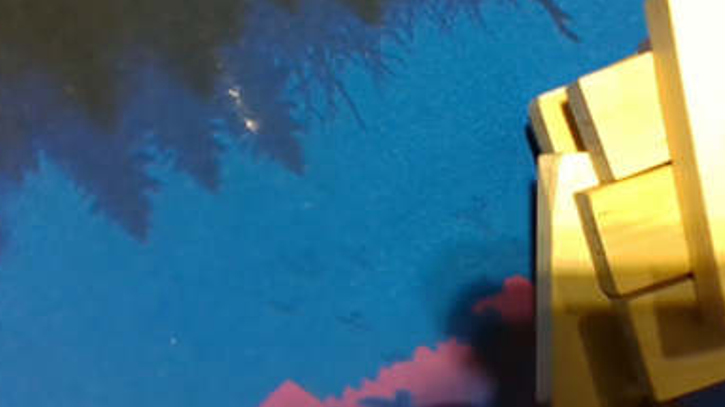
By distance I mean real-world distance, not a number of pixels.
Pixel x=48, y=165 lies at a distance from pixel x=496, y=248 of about 13.3 cm.
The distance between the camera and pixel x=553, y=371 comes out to 19.4 cm.
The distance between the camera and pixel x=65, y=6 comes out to 25.7 cm.
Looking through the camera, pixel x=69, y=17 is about 25.7 cm away.
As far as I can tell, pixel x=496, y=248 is 25.9 cm from the camera.
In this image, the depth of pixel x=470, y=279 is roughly 25.9 cm.
